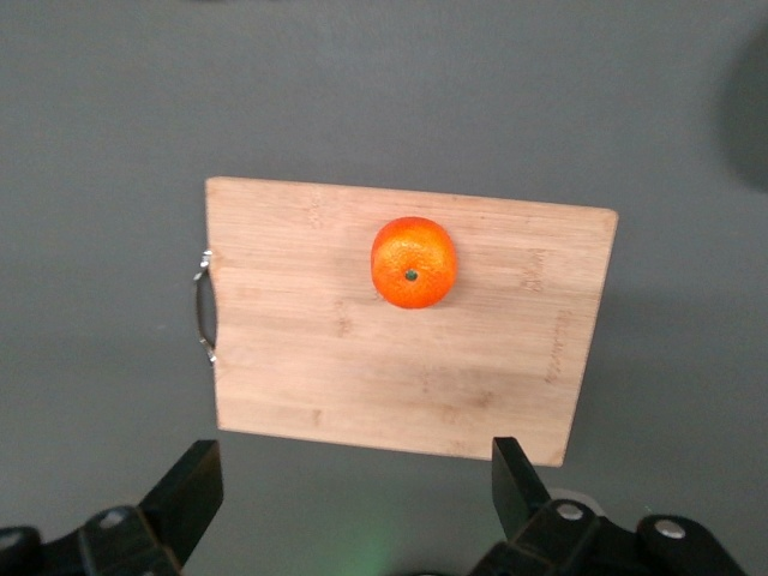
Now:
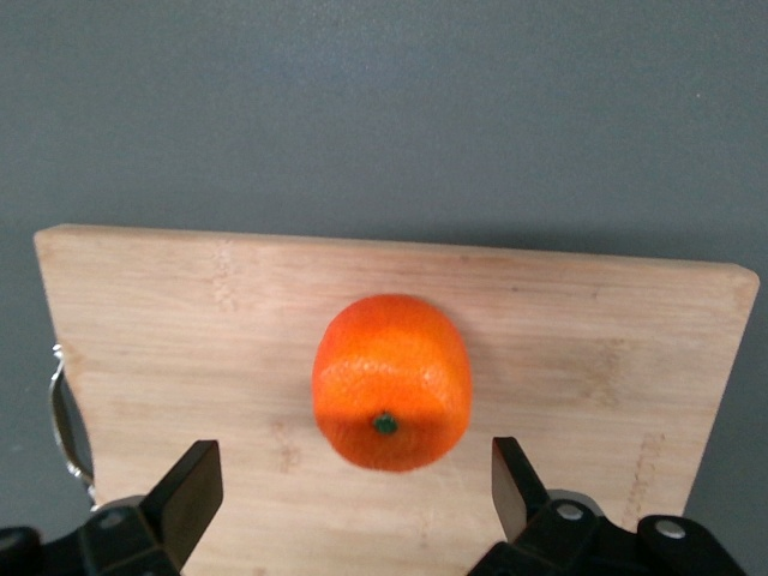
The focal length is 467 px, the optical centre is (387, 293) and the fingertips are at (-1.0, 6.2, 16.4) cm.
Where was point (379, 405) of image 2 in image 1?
[408, 264]
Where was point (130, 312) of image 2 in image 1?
[256, 229]
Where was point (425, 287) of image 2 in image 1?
[432, 215]
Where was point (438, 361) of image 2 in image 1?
[441, 245]
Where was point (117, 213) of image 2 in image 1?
[253, 169]
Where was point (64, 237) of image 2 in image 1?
[224, 181]
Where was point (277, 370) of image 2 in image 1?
[342, 266]
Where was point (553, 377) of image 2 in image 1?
[504, 272]
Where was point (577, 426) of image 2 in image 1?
[519, 305]
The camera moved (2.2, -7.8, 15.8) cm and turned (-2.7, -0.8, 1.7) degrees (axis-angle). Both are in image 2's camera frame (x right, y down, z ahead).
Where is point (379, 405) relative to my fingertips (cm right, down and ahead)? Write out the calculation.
In image 1: (408, 264)
Lens distortion: small
Without the rotation = (408, 264) rotated by (2.7, 0.8, -1.7) degrees = (413, 241)
Parallax in y = 241 - 405 = -164 px
Pixels from centre = 241 - 293 = -52 px
Depth = (focal length × move down - pixels from centre × move ahead) / parallax = (467 × (-7.8) - (-52) × 15.8) / (-164) = (-3642.6 - (-821.6)) / (-164) = -2821 / (-164) = 17.2 cm
Right of the camera = (x - centre x) × depth / focal length = (379 - 387) × 17.2 / 467 = -0.3 cm
Down from the camera = (y - centre y) × depth / focal length = (405 - 293) × 17.2 / 467 = 4.1 cm
From the fingertips = (right, down, depth) - fingertips = (-0.3, 4.1, 17.2) - (-1.0, 6.2, 16.4) = (0.7, -2.1, 0.8) cm
Is that point where the fingertips would close? no
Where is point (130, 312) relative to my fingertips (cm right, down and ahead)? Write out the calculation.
In image 1: (256, 229)
Lens distortion: small
Without the rotation = (256, 229) rotated by (2.7, 0.8, -1.7) degrees = (260, 211)
Parallax in x = 260 - 130 = 130 px
Pixels from centre = 260 - 387 = -127 px
Depth = (focal length × move right - pixels from centre × move ahead) / parallax = (467 × 2.2 - (-127) × 15.8) / 130 = (1027.4 - (-2006.6)) / 130 = 3034 / 130 = 23.3 cm
Right of the camera = (x - centre x) × depth / focal length = (130 - 387) × 23.3 / 467 = -12.8 cm
Down from the camera = (y - centre y) × depth / focal length = (312 - 293) × 23.3 / 467 = 0.9 cm
From the fingertips = (right, down, depth) - fingertips = (-12.8, 0.9, 23.3) - (-1.0, 6.2, 16.4) = (-11.8, -5.3, 6.9) cm
Is that point where the fingertips would close? no
